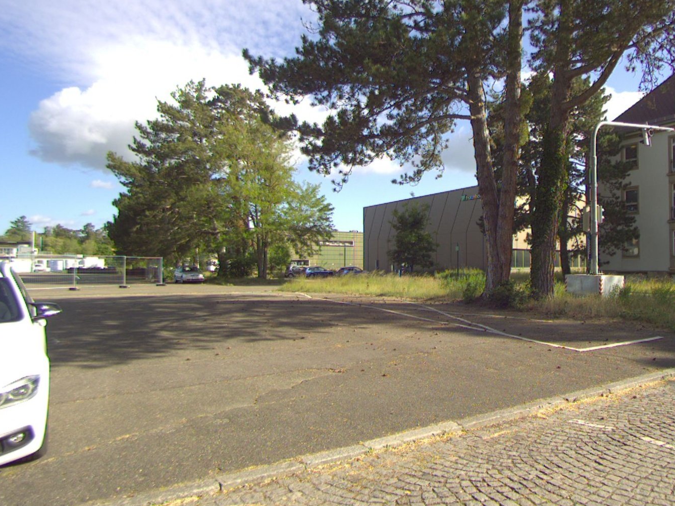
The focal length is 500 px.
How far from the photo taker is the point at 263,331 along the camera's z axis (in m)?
9.68

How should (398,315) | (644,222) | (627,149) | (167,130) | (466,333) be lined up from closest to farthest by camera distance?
1. (466,333)
2. (398,315)
3. (644,222)
4. (627,149)
5. (167,130)

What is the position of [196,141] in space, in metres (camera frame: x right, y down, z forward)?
(-12.64, -9.71, 46.49)

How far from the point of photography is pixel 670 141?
36014 mm

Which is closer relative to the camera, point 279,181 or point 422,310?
point 422,310

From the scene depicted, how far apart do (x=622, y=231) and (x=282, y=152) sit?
2760 cm

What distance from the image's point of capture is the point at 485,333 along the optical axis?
367 inches

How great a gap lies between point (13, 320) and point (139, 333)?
4.93m

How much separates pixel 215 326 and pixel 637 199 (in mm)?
38937

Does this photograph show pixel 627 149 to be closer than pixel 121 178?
Yes

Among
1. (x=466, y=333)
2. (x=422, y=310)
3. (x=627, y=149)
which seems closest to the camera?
(x=466, y=333)

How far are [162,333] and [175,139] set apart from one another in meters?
40.8

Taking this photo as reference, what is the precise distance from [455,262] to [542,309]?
116 ft

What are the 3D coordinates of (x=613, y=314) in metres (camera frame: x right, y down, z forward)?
(6.70, 1.43, 11.49)

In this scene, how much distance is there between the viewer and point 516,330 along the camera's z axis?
32.0 feet

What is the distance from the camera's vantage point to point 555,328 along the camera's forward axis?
32.8 feet

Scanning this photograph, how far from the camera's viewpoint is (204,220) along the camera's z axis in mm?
50631

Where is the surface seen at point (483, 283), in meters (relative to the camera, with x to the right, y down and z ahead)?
(4.68, 0.93, 15.56)

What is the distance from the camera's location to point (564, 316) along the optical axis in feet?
38.3

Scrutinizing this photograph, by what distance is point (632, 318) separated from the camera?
35.5 feet

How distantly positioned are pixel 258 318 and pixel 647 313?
29.7 ft

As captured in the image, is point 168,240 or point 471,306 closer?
point 471,306

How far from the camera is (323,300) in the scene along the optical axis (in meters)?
15.0
